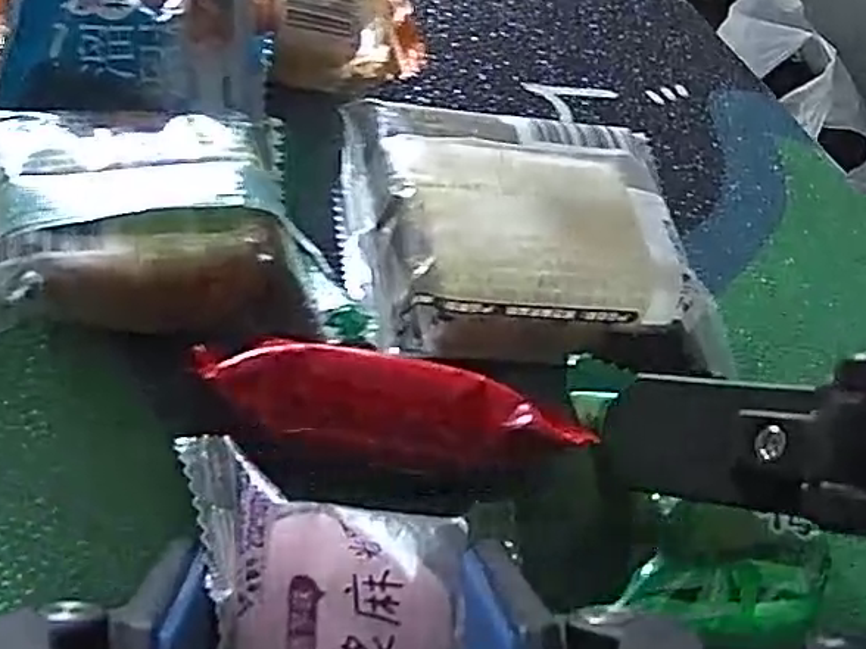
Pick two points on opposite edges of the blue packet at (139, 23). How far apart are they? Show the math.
True size ~ 5.2 cm
Endpoints: (9, 19), (255, 28)
Apparent size = sqrt((255 - 9)**2 + (28 - 19)**2) = 246 px
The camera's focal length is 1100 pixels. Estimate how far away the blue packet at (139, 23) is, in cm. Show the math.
Distance from the camera = focal length * true size / apparent size = 1100 * 5.2 / 246 = 23.3 cm
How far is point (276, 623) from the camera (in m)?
0.133
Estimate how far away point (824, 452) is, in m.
0.116
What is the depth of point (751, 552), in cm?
17.9
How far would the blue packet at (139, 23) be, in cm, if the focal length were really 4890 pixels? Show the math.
Distance from the camera = focal length * true size / apparent size = 4890 * 5.2 / 246 = 103.4 cm
